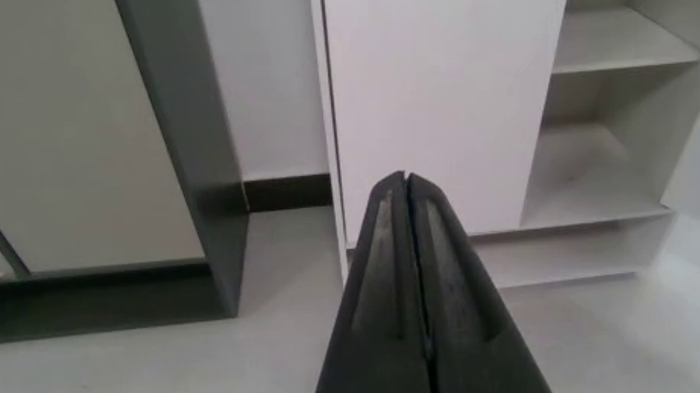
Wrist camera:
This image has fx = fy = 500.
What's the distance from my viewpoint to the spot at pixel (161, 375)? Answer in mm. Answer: Around 672 mm.
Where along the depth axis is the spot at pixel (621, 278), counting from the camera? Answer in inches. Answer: Somewhere near 30 in.
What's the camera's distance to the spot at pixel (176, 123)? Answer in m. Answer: Looks like 0.56 m.
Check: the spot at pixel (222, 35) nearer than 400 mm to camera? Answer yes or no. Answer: No.
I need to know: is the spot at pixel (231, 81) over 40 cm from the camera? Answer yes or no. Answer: Yes.
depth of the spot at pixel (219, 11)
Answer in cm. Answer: The spot at pixel (219, 11) sits about 72 cm away.
